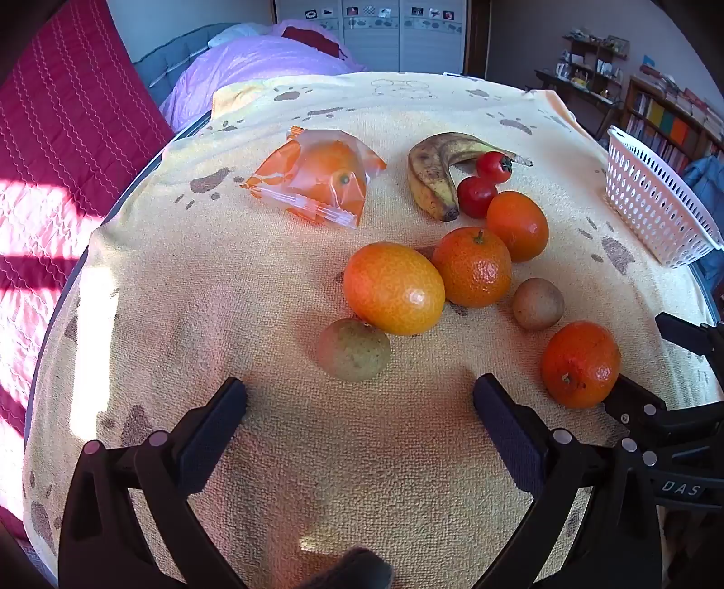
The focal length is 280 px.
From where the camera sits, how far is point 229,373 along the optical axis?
11.5cm

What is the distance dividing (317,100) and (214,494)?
432mm

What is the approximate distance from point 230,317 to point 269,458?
0.242 feet

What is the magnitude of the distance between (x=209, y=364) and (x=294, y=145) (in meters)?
0.13

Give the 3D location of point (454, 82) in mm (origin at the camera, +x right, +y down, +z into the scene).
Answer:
(174, -393, 372)

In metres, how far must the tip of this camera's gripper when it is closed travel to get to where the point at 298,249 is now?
0.08

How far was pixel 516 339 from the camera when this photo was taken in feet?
0.40

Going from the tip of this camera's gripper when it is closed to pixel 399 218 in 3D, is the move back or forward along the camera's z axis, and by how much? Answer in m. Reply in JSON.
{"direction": "forward", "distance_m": 0.043}

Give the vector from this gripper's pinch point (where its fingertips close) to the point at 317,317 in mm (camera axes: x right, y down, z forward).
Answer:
(-20, -26, 3)

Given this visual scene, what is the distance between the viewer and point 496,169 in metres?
0.18

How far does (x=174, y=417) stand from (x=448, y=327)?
138 mm

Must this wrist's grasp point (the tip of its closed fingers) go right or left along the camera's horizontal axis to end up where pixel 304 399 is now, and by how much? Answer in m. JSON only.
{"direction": "left", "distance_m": 0.023}

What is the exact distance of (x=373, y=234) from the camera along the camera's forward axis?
0.17 metres

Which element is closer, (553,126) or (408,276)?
(408,276)

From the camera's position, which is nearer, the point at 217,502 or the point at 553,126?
the point at 217,502

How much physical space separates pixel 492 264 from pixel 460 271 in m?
0.01

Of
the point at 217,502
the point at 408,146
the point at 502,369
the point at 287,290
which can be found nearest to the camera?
the point at 217,502

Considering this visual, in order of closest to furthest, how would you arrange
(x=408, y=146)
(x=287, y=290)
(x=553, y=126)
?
(x=287, y=290)
(x=408, y=146)
(x=553, y=126)

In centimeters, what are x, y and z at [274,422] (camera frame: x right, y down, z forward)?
(-3.5, 5.1, 10.3)

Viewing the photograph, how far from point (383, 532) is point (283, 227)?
0.17 meters

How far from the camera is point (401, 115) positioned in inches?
10.11

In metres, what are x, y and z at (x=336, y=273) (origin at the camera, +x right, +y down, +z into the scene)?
(-0.012, -0.013, 0.149)

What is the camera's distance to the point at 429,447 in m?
0.10

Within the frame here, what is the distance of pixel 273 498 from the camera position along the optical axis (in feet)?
0.28

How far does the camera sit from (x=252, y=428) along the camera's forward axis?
10.1 centimetres

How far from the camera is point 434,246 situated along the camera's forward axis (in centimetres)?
15.8

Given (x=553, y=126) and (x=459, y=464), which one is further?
(x=553, y=126)
